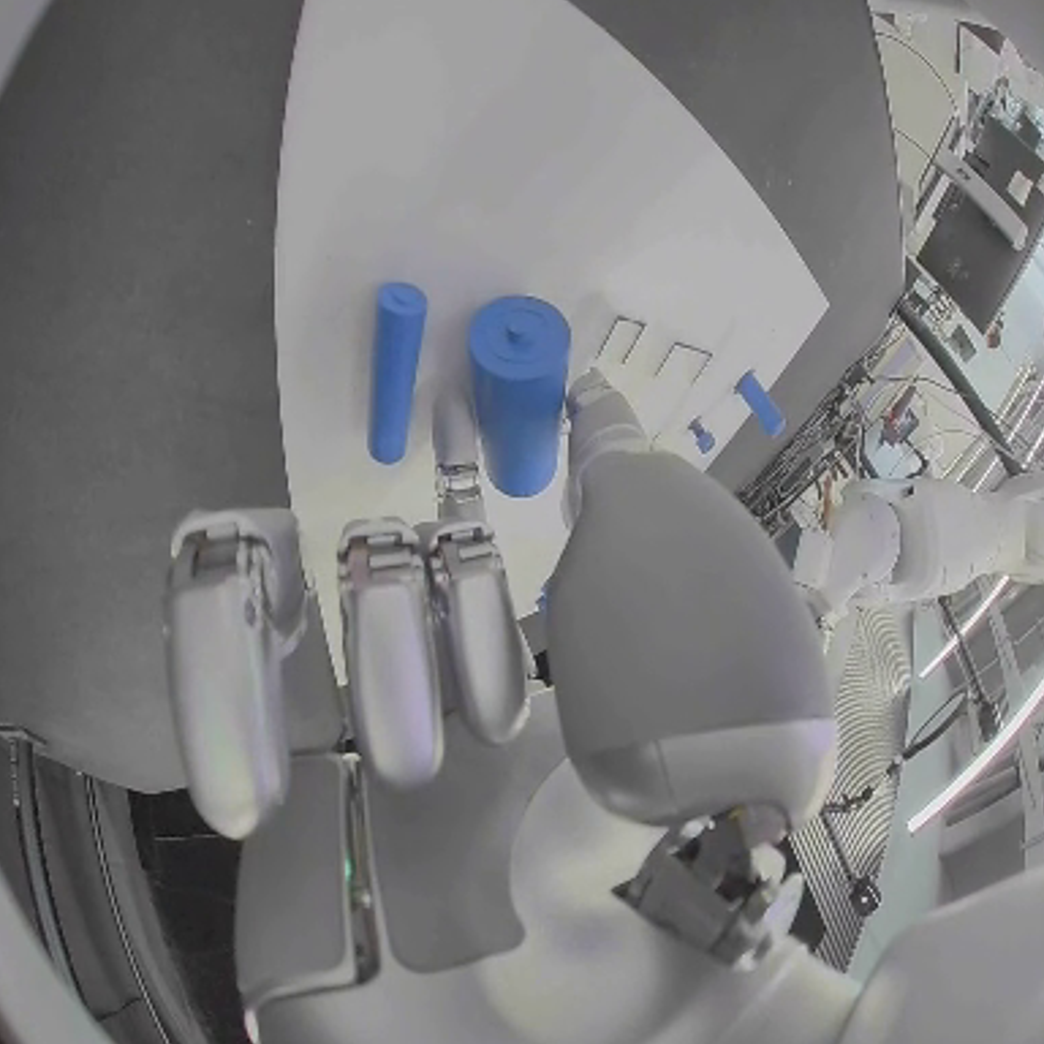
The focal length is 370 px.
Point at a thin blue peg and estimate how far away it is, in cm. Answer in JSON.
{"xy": [398, 368], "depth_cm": 10.5}
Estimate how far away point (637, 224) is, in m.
0.122
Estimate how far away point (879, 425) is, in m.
0.848
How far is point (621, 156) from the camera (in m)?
0.101
